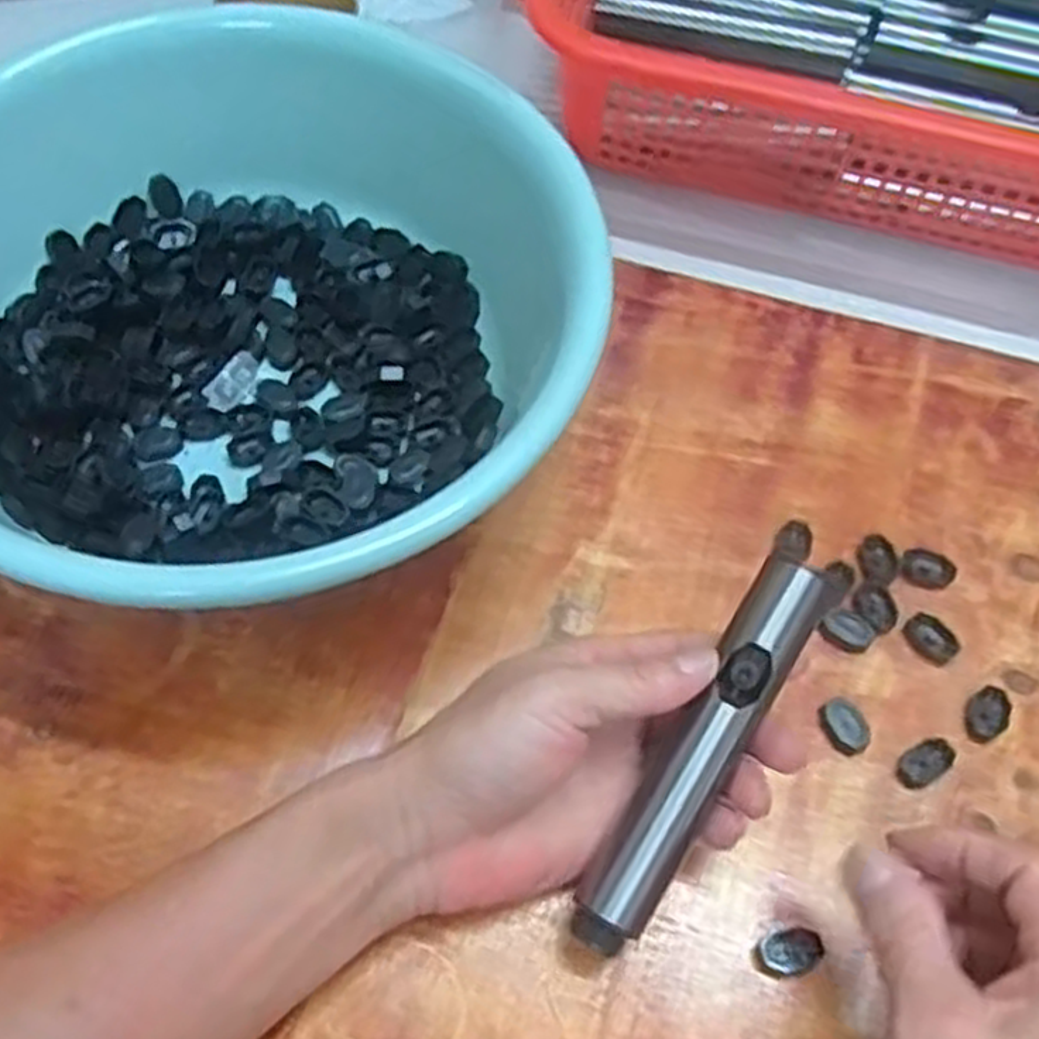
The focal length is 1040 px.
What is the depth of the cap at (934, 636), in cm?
43.3
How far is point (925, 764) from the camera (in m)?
0.403
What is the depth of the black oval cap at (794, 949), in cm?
37.6
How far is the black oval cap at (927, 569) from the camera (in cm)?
45.0
